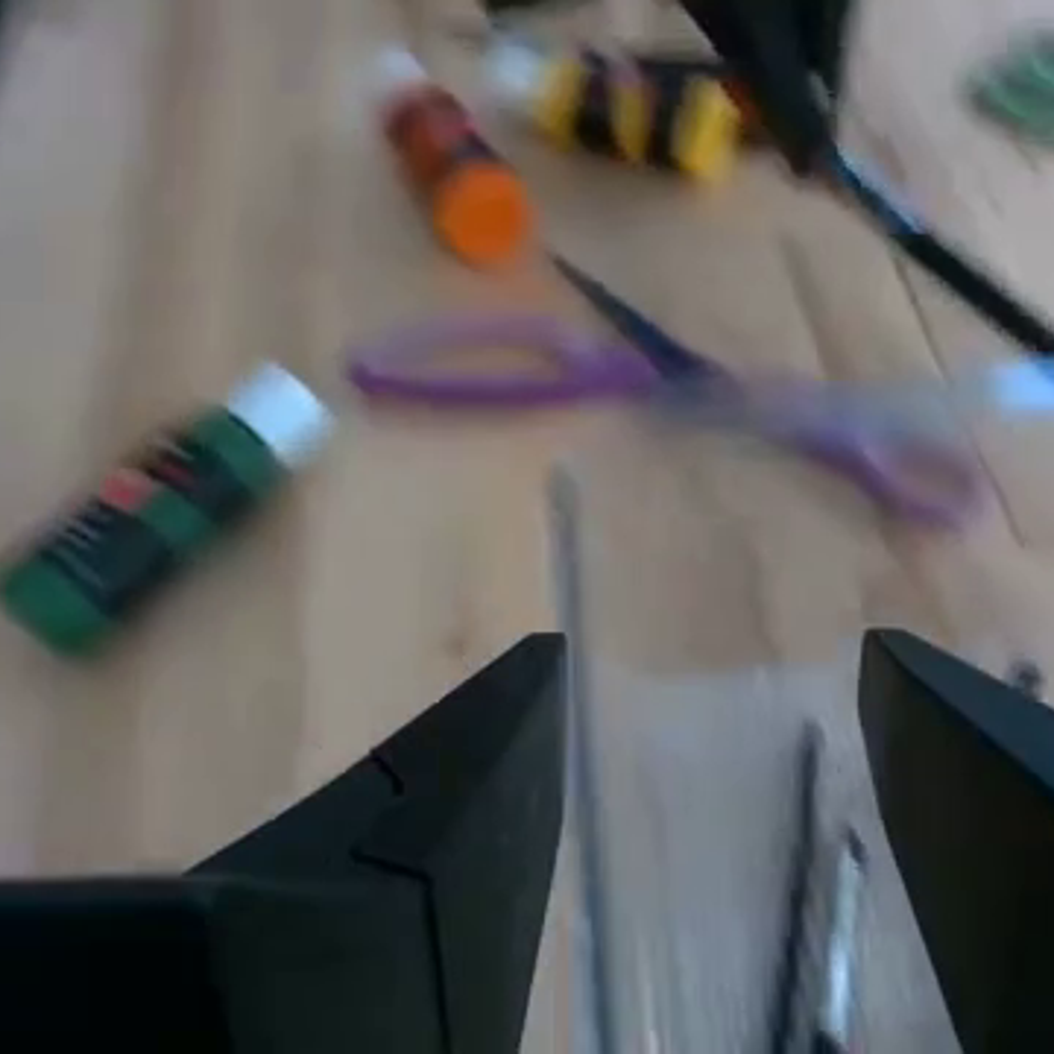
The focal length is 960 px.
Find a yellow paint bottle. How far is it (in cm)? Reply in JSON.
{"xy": [628, 112], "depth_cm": 37.9}
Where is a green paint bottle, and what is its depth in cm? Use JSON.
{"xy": [177, 496], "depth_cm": 26.3}
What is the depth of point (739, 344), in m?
0.35
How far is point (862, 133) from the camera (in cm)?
42.7
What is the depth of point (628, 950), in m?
0.23
